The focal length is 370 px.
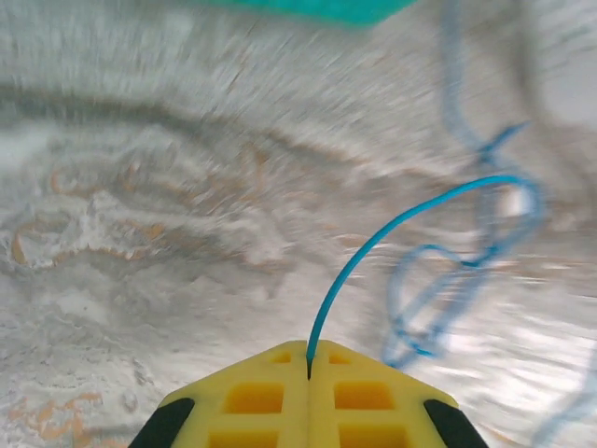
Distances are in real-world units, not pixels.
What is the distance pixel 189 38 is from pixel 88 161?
6.3cm

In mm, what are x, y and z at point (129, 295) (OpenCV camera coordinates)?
(-64, 26, 133)

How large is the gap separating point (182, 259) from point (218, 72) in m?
0.077

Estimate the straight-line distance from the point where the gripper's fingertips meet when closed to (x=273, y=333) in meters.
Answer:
0.055

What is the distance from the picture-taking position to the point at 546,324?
0.588ft

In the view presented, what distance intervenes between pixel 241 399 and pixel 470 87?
0.580 ft

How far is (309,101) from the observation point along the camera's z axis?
158 millimetres

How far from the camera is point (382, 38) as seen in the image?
0.170 metres

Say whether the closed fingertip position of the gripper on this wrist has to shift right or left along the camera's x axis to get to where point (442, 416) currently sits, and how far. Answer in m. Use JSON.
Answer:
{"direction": "right", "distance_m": 0.021}

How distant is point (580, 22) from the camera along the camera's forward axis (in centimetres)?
19.3

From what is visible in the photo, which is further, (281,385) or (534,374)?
(534,374)

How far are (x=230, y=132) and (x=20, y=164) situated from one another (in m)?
0.076

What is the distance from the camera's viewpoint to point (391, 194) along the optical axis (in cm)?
16.4

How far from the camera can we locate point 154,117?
14.1 cm

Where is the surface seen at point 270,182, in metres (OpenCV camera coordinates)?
(-0.014, -0.017, 0.150)

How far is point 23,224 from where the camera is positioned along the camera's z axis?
127mm

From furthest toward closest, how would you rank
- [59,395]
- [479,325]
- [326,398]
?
[479,325]
[59,395]
[326,398]

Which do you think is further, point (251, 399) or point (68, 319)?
point (68, 319)

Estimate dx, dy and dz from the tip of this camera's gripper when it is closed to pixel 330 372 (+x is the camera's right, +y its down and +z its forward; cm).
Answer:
(0.4, -0.5, -2.0)

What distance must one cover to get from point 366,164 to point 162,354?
0.112 metres

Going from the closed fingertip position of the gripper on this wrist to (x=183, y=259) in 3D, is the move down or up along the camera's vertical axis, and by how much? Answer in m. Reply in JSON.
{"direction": "up", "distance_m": 0.022}

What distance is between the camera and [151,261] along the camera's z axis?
0.447 ft

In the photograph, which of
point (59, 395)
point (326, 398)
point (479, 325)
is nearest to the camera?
point (326, 398)

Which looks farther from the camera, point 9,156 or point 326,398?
point 9,156

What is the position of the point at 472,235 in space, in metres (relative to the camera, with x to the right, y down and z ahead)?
(0.080, 0.005, 0.173)

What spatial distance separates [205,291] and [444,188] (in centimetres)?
11.6

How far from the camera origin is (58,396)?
0.125 metres
